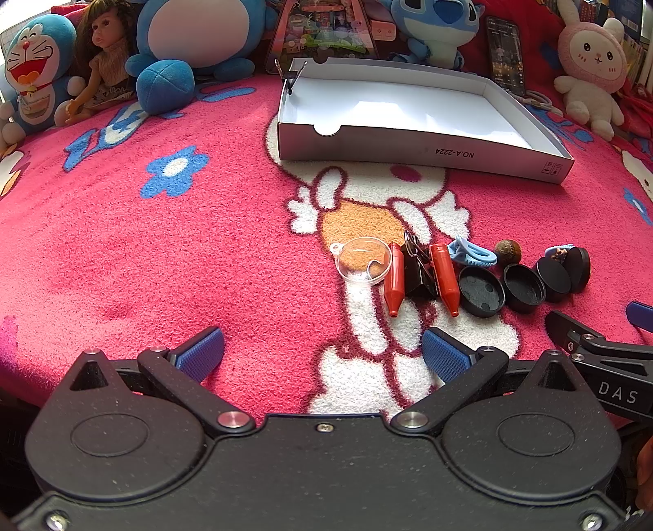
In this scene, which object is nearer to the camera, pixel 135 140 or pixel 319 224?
pixel 319 224

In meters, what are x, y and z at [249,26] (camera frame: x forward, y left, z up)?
(0.339, 0.109, 0.336)

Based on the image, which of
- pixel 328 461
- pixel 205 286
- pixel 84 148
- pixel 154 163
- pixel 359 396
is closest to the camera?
pixel 328 461

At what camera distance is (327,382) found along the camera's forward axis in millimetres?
134

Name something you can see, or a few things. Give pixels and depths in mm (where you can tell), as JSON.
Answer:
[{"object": "clear round lid", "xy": [362, 259]}, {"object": "black binder clip", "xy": [417, 271], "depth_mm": 158}, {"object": "doll", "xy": [104, 53], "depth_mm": 316}, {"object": "blue clip", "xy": [471, 253], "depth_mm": 171}, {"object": "shallow white box", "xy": [425, 153], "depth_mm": 234}]

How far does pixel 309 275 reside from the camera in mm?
171

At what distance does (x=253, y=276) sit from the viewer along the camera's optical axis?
171 millimetres

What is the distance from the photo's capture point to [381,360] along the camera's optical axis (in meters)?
0.14

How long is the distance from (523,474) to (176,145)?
33.3 centimetres

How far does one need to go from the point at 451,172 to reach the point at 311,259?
6.18 inches

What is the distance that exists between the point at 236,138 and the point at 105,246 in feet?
0.51

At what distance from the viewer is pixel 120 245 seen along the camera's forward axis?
18.3 centimetres

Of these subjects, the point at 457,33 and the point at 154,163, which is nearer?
the point at 154,163

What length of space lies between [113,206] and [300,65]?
30.6 cm

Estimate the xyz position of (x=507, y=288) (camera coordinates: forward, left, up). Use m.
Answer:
(0.159, -0.110, -0.019)

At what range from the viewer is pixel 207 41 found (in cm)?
32.6

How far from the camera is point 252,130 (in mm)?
276

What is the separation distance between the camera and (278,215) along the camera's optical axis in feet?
0.66
